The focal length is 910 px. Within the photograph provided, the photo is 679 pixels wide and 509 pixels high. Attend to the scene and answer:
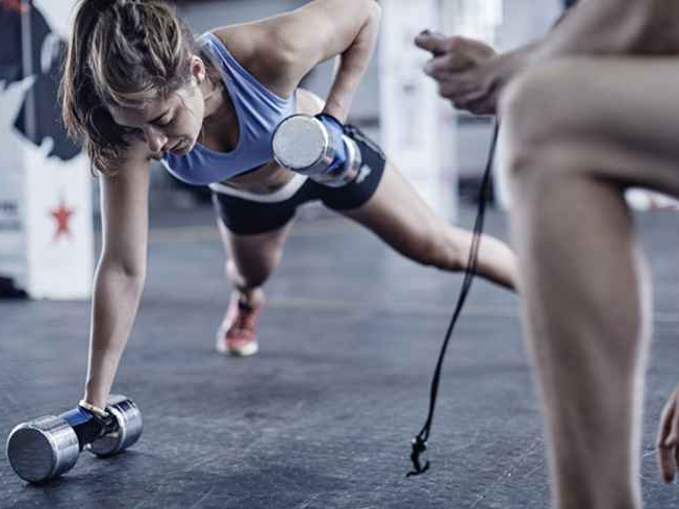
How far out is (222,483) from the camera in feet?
4.65

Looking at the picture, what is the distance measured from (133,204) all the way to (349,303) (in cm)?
188

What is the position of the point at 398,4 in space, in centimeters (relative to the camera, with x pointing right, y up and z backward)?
(46, 197, -713)

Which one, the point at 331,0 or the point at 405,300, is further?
the point at 405,300

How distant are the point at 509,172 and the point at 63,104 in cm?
98

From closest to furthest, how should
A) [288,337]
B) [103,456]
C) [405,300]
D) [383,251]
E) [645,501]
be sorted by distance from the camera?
1. [645,501]
2. [103,456]
3. [288,337]
4. [405,300]
5. [383,251]

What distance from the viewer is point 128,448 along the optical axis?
5.33 ft

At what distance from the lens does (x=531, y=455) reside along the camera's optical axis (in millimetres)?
1543

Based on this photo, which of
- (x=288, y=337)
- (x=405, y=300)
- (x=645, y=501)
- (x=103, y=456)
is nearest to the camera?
(x=645, y=501)

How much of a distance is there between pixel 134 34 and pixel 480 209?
2.20 feet

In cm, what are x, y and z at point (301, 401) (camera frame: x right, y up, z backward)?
(-8, -32, -197)

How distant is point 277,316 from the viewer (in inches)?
123

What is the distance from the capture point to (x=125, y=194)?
153 centimetres

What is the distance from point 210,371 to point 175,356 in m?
0.22

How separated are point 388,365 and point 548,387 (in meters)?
1.60

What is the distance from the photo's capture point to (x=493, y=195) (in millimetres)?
8738

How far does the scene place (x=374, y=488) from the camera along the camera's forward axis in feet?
4.55

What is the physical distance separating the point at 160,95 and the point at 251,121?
0.33 metres

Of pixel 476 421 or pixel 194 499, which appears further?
pixel 476 421

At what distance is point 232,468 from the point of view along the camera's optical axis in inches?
58.8

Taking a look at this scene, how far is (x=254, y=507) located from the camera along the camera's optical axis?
131 cm

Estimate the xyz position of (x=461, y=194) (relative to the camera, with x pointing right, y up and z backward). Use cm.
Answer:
(130, 64, -960)

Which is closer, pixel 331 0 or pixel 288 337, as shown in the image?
pixel 331 0
